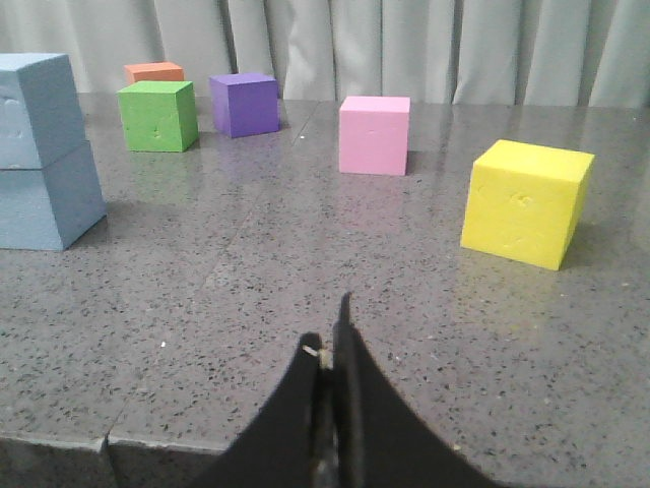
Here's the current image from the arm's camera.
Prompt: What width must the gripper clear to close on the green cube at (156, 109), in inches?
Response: 3.0 in

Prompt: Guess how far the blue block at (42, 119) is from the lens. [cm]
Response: 30.8 cm

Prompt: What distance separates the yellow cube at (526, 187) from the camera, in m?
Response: 0.301 m

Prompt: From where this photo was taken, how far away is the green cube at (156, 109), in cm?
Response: 50.6 cm

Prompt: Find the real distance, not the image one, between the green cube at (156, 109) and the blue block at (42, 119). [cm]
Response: 20.5 cm

